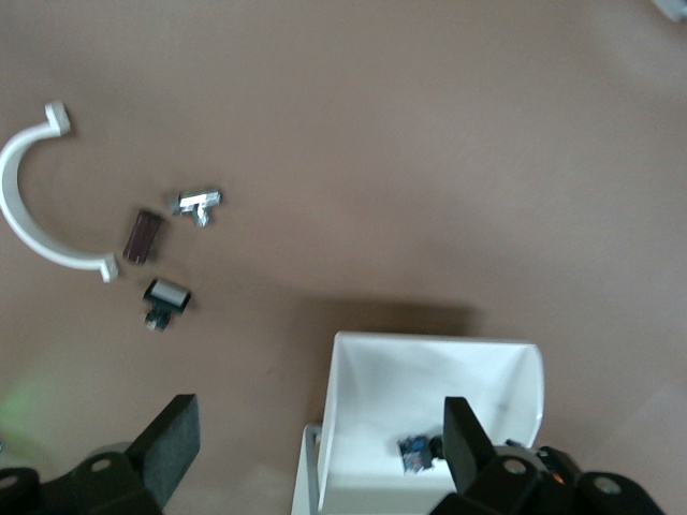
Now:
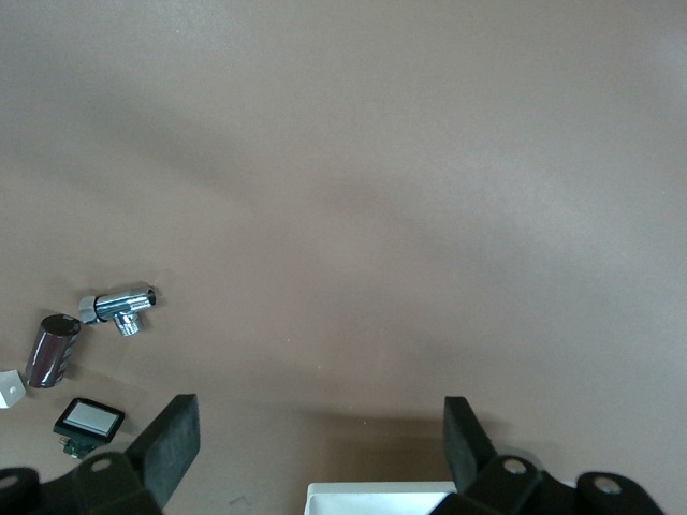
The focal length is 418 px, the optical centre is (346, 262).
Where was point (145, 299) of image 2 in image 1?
[215, 198]
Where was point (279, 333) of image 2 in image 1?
[312, 229]
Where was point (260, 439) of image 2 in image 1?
[293, 317]
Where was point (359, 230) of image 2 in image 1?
[374, 148]
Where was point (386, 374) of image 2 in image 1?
[391, 266]
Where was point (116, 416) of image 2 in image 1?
[186, 293]
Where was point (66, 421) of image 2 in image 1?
[151, 293]
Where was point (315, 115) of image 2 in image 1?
[345, 59]
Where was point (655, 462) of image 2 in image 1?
[595, 347]
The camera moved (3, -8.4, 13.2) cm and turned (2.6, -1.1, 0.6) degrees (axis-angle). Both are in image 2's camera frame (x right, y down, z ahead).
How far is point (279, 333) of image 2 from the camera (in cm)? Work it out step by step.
Match in image 1: (312, 229)
Lens distortion: small
Corrected for the turn = (312, 229) rotated by (-2.6, 1.1, -0.6) degrees = (320, 248)
Shift in y = 248 − 333 = -85 px
Pixels from centre = 248 − 262 = -14 px
Depth = (focal length × move down − pixels from centre × move ahead) ÷ shift = (418 × (-8.4) − (-14) × 13.2) ÷ (-85) = (-3511.2 − (-184.8)) ÷ (-85) = -3326.4 ÷ (-85) = 39.1 cm
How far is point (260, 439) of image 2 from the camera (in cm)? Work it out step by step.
Match in image 1: (293, 317)
Lens distortion: small
Corrected for the turn = (293, 317) rotated by (-2.6, 1.1, -0.6) degrees = (301, 337)
Shift in y = 337 − 439 = -102 px
Pixels from centre = 337 − 262 = 75 px
Depth = (focal length × move down − pixels from centre × move ahead) ÷ shift = (418 × (-8.4) − 75 × 13.2) ÷ (-102) = (-3511.2 − 990) ÷ (-102) = -4501.2 ÷ (-102) = 44.1 cm
